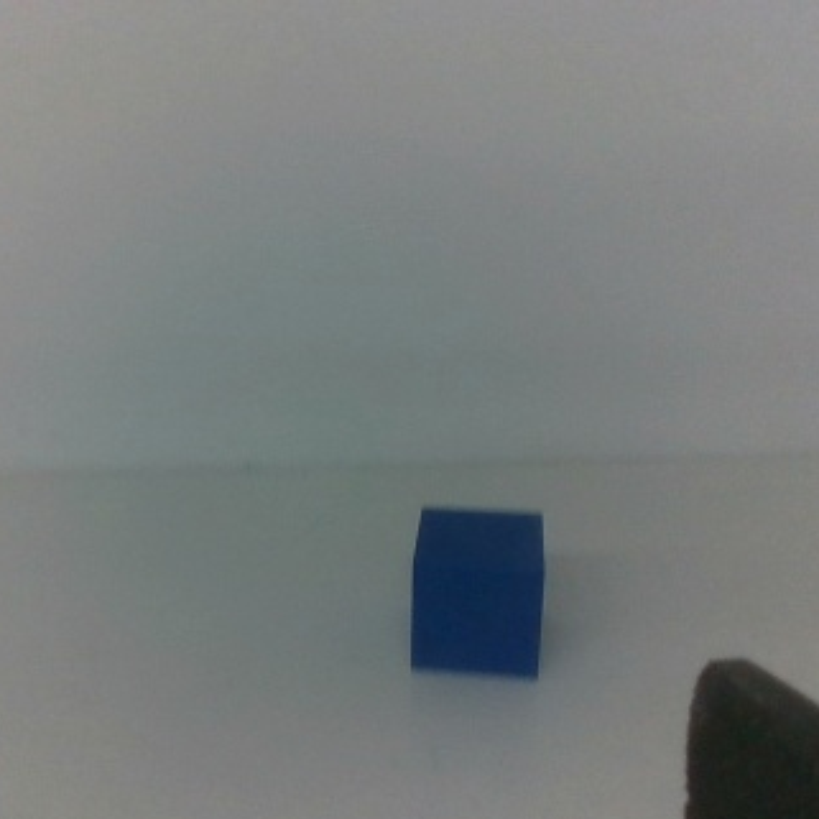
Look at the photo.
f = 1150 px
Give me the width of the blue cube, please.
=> about 5.1 cm
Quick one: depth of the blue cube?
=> about 44.8 cm
